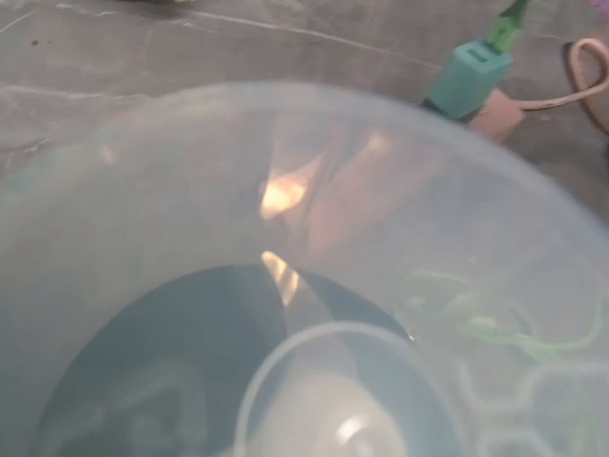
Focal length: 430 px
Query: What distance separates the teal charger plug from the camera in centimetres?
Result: 26.3 centimeters
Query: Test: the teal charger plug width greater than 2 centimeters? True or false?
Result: true
